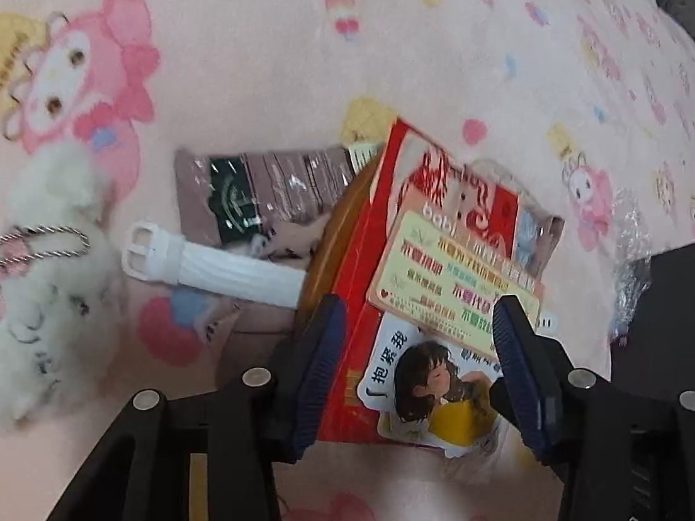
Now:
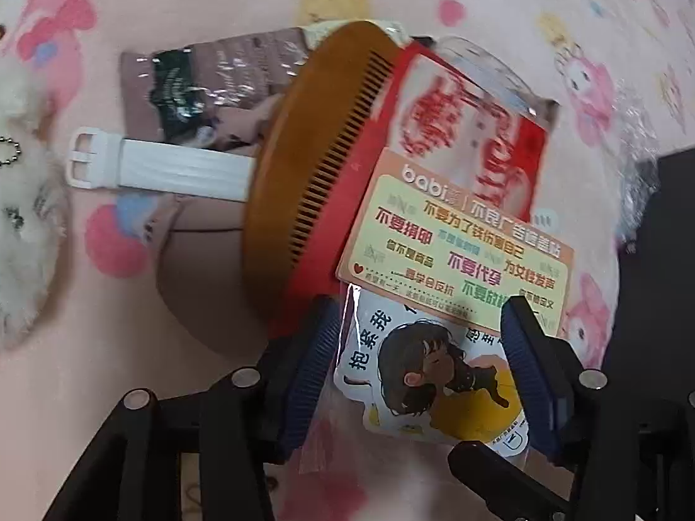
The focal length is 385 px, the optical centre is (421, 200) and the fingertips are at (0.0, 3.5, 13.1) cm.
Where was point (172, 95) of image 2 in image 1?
[229, 205]
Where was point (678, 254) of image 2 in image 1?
[667, 346]
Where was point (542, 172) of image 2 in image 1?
[545, 276]
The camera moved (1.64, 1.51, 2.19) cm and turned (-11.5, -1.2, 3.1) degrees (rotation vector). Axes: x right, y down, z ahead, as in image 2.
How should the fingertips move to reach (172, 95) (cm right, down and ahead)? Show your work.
Match in image 1: (229, 205)
Lens distortion: too large to triangulate
Depth ≈ 11.1 cm
Right of the camera ≈ -8.8 cm
Down from the camera ≈ -3.7 cm
Offset = (right, down, depth) - fingertips = (-8.8, -3.7, 11.1) - (0.0, 3.5, 13.1) = (-8.8, -7.2, -2.0) cm
Would closing now pinch that exact spot? no
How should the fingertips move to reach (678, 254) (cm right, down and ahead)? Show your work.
Match in image 1: (667, 346)
Lens distortion: too large to triangulate
Depth ≈ 23.3 cm
Right of the camera ≈ 18.7 cm
Down from the camera ≈ 3.9 cm
Offset = (right, down, depth) - fingertips = (18.7, 3.9, 23.3) - (0.0, 3.5, 13.1) = (18.7, 0.4, 10.2) cm
Would closing now pinch that exact spot? no
